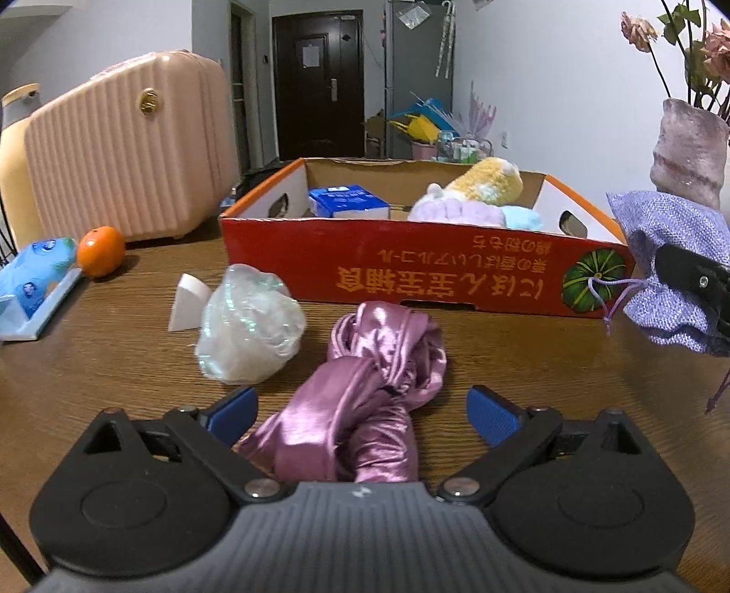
<question>how far is the pink satin cloth at pixel (x=369, y=410) from the box at pixel (x=410, y=278) in real life
Options: 7 centimetres | 24 centimetres | 44 centimetres | 13 centimetres</question>
<answer>13 centimetres</answer>
<question>distance from the surface at (x=544, y=351) to the surface at (x=535, y=447)?
Options: 16 centimetres | 31 centimetres | 59 centimetres</question>
<answer>16 centimetres</answer>
<question>Need the farther of the surface at (x=88, y=188) and the pink satin cloth at pixel (x=369, y=410) from the camera.
Options: the pink satin cloth at pixel (x=369, y=410) | the surface at (x=88, y=188)</question>
<answer>the surface at (x=88, y=188)</answer>
